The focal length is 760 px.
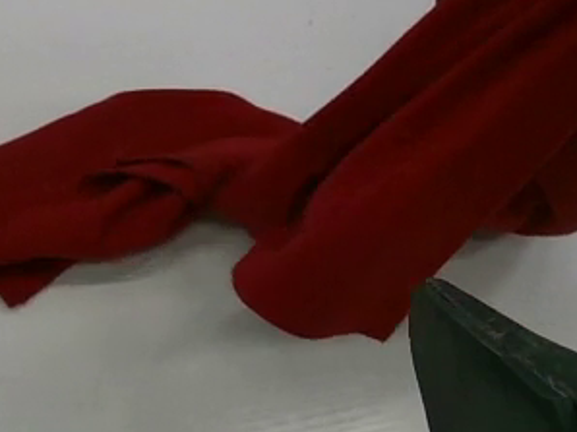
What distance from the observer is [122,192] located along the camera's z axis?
44.5cm

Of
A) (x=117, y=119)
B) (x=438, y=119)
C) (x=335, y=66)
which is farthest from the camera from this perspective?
(x=335, y=66)

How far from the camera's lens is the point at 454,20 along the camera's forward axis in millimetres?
289

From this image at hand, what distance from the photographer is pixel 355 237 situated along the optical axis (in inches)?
12.03

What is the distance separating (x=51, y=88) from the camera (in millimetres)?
499

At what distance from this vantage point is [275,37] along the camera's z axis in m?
0.599

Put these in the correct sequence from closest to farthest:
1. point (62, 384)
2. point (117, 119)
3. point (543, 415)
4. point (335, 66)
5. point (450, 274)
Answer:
1. point (543, 415)
2. point (62, 384)
3. point (117, 119)
4. point (450, 274)
5. point (335, 66)

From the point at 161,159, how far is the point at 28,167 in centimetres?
8.2

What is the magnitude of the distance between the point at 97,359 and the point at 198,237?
0.341ft

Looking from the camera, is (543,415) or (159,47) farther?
(159,47)

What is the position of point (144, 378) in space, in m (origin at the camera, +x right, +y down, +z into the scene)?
(-0.081, 0.091, 0.418)

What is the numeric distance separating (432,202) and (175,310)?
0.665 ft

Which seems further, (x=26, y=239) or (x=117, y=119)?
(x=117, y=119)

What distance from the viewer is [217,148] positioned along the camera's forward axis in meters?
0.486

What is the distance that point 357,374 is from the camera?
467 mm

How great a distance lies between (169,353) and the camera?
0.431 m

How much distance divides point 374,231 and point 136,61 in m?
0.299

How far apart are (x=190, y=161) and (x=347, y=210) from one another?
0.187 meters

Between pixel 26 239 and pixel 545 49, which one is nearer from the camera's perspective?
pixel 545 49

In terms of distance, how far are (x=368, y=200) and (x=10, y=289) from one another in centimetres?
22.3

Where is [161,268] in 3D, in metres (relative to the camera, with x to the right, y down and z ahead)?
(-0.078, 0.032, 0.457)

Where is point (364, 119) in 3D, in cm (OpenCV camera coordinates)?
(3.1, -4.1, 32.1)

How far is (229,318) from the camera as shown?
0.456 meters
